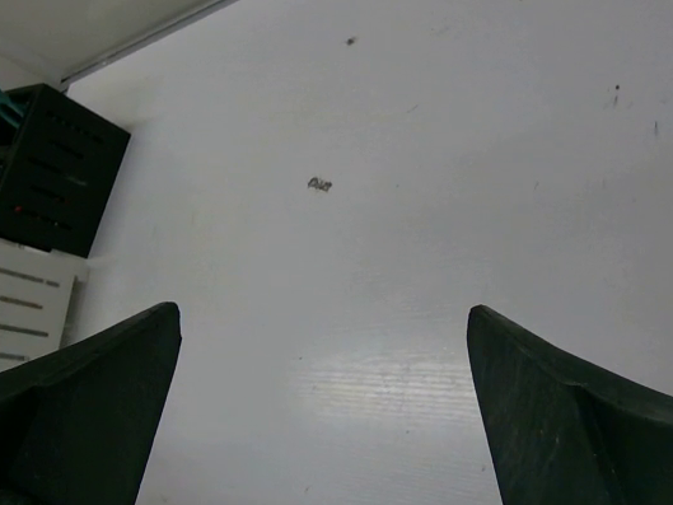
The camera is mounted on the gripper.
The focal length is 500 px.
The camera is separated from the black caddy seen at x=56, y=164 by 24.6 inches.
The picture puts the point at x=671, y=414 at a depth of 2.7 inches.
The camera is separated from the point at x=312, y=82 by 21.4 inches.
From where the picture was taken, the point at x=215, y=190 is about 22.6 inches away.
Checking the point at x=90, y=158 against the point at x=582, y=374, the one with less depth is the point at x=582, y=374.
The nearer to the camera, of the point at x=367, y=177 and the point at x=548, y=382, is the point at x=548, y=382.
